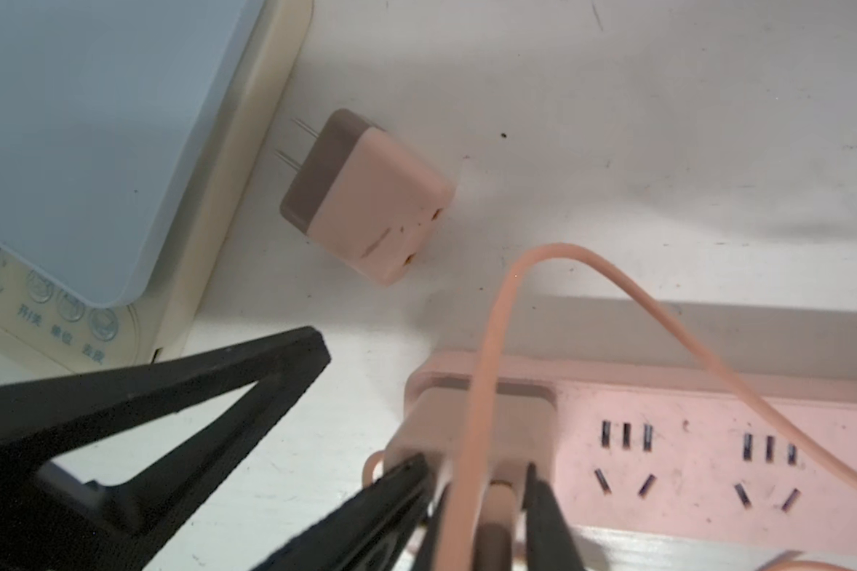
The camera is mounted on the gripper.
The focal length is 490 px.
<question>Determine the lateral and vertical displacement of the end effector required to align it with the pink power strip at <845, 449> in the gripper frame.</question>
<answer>right 10.3 centimetres, down 3.1 centimetres</answer>
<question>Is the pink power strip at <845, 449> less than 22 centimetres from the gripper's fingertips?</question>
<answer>yes</answer>
